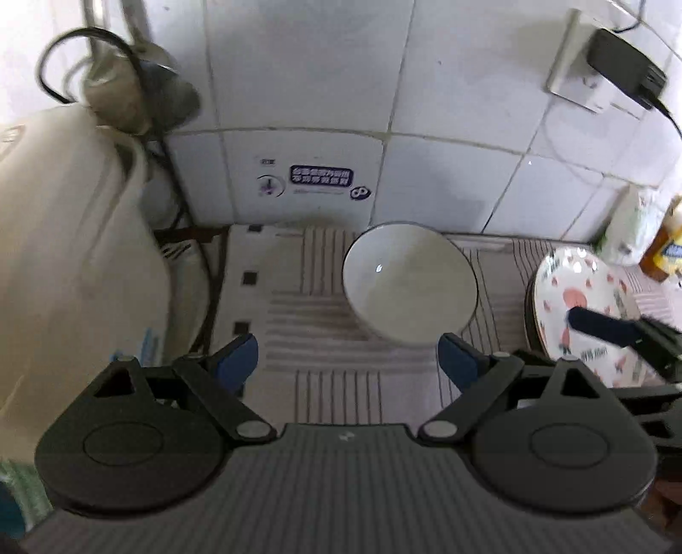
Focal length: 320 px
How far away from the viewer does the striped cloth seen at <341, 384> sit? Tell me briefly.
275 mm, roughly.
What is the depth value of point <193, 214>? Tell me briefly.
Depth: 290 mm.
Straight-line distance, the striped cloth seen at <341, 384> to point <545, 377>? Tell me briefly.
Somewhere around 219 mm.
Report the depth value at point <228, 398>. Tell me briefly.
Somewhere near 72 mm.
Point <228, 398> is how far from point <261, 323>? Tell me briefly.
Close to 228 mm.
